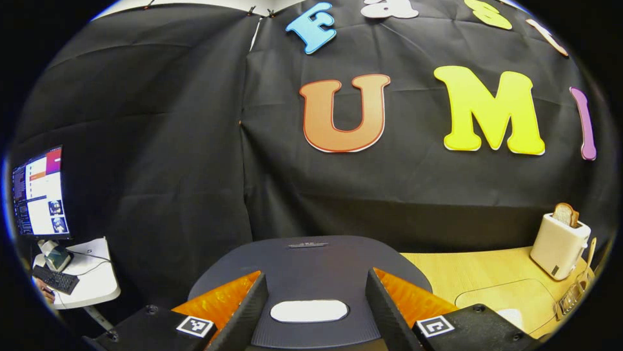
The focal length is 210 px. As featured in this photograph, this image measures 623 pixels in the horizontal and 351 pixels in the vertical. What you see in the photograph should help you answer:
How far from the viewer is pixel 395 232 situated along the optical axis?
1.826ft

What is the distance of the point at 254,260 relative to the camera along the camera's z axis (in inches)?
8.20

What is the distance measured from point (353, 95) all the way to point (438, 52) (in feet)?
1.109

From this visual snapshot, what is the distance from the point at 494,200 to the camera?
0.381m

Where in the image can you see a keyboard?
(55, 279)

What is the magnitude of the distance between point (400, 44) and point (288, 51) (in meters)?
0.474

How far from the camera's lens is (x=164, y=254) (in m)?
0.588

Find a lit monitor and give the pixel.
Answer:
(39, 192)

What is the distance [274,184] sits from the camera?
0.761m

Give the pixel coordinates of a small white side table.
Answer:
(88, 273)

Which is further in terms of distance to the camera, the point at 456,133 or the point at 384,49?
the point at 384,49

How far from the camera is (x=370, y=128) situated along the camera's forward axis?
578mm

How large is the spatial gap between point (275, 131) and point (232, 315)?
708mm

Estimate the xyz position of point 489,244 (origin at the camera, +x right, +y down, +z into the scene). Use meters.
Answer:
(0.543, 0.227, 0.411)

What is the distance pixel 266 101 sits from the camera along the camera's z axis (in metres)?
0.753

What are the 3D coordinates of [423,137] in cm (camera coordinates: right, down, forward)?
(30.6, -12.4, 49.6)

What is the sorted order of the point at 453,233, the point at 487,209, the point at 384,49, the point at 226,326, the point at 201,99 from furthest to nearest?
the point at 201,99 → the point at 384,49 → the point at 453,233 → the point at 487,209 → the point at 226,326

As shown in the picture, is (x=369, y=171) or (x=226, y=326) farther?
(x=369, y=171)

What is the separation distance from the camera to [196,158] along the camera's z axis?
69.3 cm

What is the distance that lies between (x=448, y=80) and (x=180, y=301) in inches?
52.55
